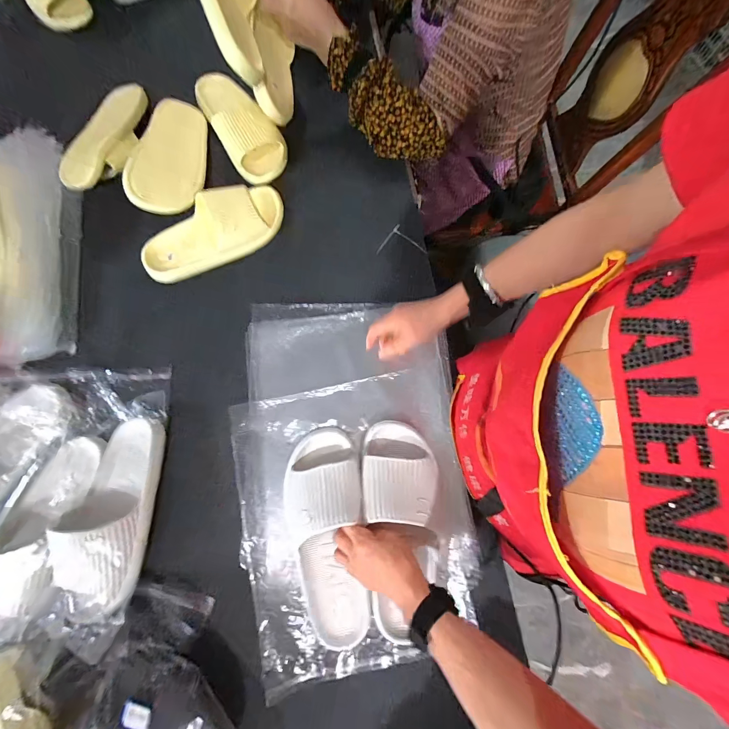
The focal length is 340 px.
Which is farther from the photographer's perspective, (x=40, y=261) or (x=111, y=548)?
(x=40, y=261)

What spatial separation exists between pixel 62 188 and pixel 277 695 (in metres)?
0.844

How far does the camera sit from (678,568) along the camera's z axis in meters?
0.142

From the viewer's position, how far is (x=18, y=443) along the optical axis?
483 millimetres

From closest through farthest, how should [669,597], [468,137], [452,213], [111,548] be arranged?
[669,597]
[111,548]
[468,137]
[452,213]

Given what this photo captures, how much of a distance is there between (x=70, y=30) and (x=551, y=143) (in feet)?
4.136

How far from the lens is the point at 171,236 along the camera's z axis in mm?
577

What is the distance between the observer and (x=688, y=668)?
144 mm

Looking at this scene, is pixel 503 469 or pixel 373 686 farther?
pixel 373 686

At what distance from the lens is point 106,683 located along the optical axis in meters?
0.389

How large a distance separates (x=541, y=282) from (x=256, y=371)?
1.347ft

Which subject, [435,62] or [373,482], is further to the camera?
[435,62]

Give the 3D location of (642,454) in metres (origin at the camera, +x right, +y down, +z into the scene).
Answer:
(0.133, 0.043, 0.162)

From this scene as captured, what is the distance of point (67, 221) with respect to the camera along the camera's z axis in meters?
0.586

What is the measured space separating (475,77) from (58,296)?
77.5 cm

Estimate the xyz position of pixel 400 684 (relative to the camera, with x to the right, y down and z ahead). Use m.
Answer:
(0.049, 0.438, 0.460)

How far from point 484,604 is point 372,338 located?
0.409 m

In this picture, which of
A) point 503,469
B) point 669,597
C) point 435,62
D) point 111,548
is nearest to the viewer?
point 669,597

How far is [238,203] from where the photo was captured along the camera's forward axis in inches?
22.45

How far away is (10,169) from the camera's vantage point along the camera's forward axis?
1.897 ft

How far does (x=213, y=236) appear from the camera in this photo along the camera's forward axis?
0.575 m

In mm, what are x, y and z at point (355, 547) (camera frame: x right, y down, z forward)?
(-10, 215, 397)

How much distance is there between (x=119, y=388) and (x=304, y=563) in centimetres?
39.2
